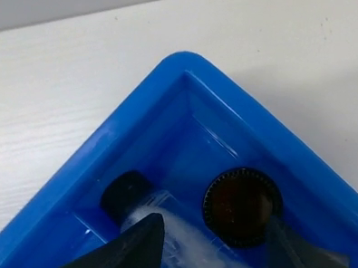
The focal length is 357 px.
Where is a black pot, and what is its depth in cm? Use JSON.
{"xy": [241, 204], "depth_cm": 19.3}
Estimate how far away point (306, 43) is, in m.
0.24
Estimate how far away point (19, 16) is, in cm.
23.0
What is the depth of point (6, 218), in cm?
22.2
